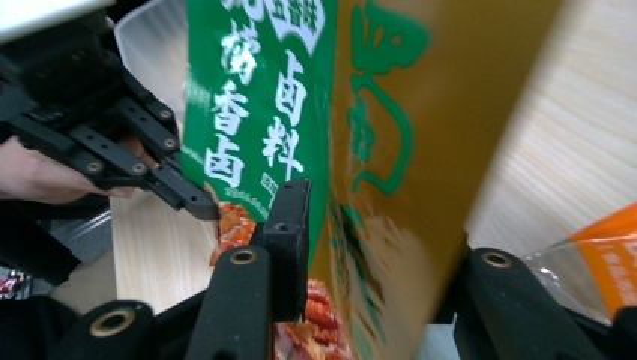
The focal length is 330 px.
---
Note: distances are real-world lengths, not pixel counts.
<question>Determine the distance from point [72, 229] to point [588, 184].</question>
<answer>60.6 inches</answer>
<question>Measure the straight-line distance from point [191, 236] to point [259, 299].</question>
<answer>9.4 inches</answer>
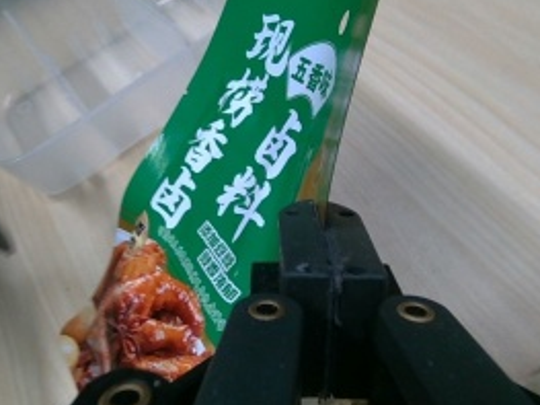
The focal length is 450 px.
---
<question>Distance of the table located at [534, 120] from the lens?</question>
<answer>10.6 inches</answer>
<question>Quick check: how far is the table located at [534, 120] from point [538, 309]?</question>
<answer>4.7 inches</answer>
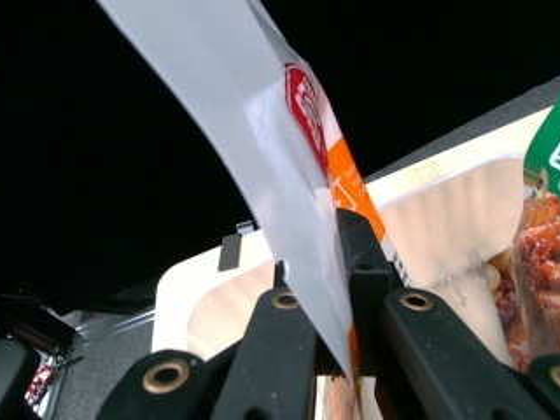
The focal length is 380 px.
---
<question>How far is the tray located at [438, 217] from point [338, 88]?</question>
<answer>28.4 inches</answer>
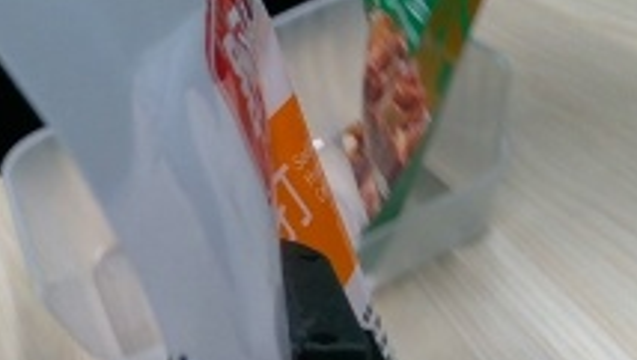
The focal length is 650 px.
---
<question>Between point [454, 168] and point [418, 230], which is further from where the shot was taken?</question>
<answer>Point [454, 168]</answer>
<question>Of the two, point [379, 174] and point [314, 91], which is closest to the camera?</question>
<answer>Point [379, 174]</answer>
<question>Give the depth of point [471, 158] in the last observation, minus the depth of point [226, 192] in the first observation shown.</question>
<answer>7.2 inches</answer>
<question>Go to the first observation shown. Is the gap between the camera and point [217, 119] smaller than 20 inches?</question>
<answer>Yes</answer>
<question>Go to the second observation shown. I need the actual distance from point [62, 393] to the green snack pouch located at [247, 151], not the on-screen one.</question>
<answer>6.6 inches</answer>
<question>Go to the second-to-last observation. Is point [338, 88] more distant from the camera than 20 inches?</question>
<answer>Yes</answer>
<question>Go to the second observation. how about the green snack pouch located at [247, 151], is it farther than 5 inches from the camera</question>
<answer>Yes</answer>
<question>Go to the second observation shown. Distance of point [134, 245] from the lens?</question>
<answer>8.2 inches</answer>
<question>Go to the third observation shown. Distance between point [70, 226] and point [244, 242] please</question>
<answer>30.7 inches</answer>
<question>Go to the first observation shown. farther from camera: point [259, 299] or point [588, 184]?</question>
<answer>Point [588, 184]</answer>
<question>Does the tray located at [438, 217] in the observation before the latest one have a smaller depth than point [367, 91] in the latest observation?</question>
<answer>Yes</answer>
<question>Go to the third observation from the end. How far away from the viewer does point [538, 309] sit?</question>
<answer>8.4 inches</answer>
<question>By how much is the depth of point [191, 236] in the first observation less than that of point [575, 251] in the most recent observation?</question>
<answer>3.1 inches</answer>
